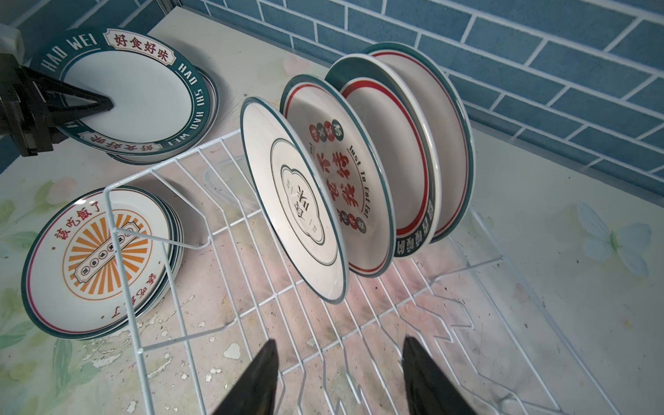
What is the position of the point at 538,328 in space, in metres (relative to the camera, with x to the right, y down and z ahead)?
(0.264, 0.136, 0.307)

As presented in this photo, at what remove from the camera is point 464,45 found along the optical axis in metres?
0.34

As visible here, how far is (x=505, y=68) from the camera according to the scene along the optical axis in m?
0.34

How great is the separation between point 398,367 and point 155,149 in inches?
17.93

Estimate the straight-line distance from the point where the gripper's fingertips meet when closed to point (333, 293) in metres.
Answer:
0.13

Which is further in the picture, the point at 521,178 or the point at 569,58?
the point at 521,178

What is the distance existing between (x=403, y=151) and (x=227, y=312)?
29.1 cm

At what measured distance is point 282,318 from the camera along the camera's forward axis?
12.26 inches

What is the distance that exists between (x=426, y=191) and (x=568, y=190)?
1.086ft

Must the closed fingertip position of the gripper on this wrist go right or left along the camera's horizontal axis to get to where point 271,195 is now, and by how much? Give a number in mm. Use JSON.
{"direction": "left", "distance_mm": 79}

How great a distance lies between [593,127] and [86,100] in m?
0.74

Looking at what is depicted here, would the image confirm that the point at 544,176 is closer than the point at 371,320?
No

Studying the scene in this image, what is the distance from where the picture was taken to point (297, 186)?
0.24 metres

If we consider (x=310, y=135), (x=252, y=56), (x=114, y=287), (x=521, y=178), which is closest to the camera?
(x=310, y=135)

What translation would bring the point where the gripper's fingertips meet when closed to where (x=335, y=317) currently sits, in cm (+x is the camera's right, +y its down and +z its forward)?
(-0.2, 7.4, 21.6)

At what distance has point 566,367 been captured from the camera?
29.4 cm

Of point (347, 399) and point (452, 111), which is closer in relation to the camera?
point (452, 111)

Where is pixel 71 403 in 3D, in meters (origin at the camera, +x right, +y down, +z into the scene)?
(-0.327, 0.211, 0.285)

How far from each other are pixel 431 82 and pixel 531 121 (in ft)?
1.05

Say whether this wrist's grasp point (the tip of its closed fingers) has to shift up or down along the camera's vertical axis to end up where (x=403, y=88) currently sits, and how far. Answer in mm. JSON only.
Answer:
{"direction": "up", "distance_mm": 137}

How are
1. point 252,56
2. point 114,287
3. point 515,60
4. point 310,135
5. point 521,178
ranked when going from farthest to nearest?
point 252,56 > point 521,178 > point 515,60 > point 114,287 > point 310,135

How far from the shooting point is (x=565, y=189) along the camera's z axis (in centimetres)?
36.9

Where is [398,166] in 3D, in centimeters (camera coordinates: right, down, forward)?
(5.8, -4.5, 22.5)

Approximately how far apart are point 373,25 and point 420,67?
0.878ft

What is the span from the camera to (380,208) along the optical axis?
200 millimetres

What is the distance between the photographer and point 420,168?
0.20 meters

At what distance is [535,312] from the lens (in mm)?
313
